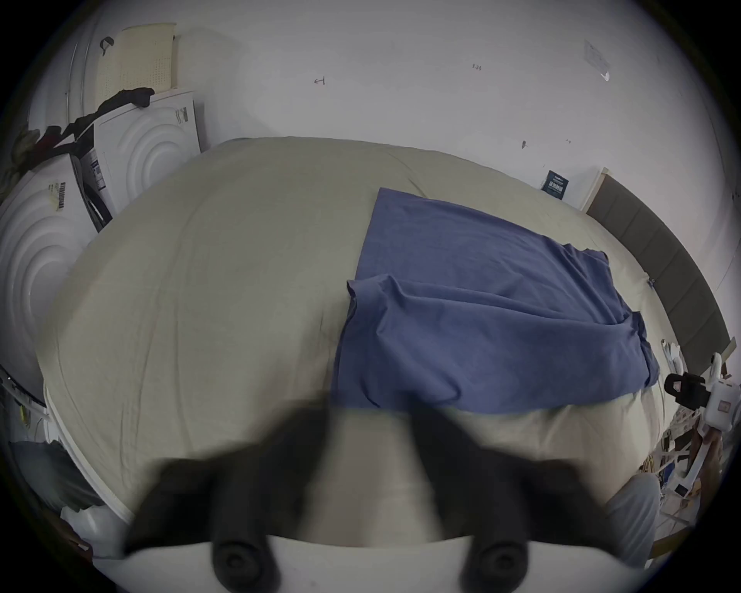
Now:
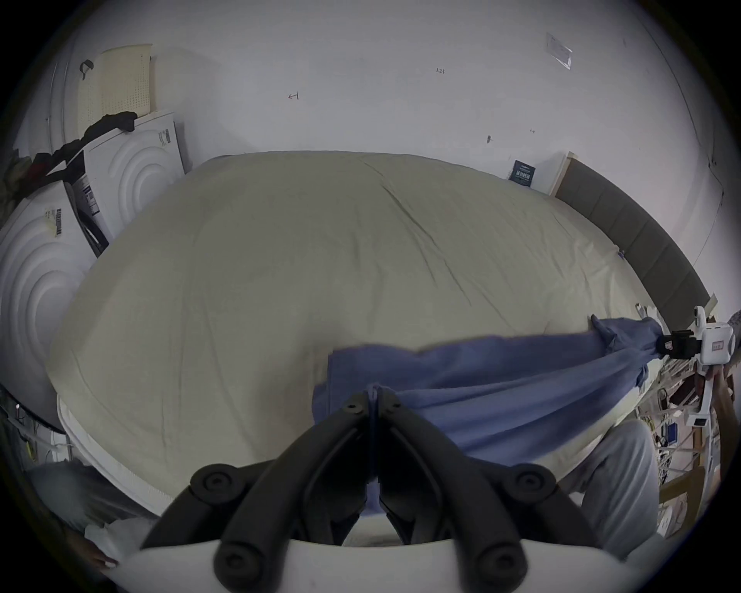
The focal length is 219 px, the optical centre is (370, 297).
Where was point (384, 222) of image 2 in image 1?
[409, 220]
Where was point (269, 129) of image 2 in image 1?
[291, 113]
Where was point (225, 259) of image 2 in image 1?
[212, 249]
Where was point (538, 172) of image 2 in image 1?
[572, 185]
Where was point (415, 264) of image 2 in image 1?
[444, 277]
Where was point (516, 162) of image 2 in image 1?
[550, 172]
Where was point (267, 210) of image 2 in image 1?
[272, 195]
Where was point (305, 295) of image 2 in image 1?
[295, 306]
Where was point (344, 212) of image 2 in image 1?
[361, 204]
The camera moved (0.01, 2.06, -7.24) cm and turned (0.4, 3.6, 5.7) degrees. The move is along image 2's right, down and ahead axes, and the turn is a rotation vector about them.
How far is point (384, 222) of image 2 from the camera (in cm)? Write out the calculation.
In image 1: (409, 220)
Lens distortion: small
Corrected for the turn = (409, 220) rotated by (-0.4, -3.6, -5.7) degrees = (387, 220)
Disparity in x = 387 - 384 = 3 px, too small to triangulate
Depth: about 40.2 cm
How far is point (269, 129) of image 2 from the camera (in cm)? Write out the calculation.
In image 1: (291, 113)
Lens distortion: too large to triangulate
Depth: about 76.6 cm
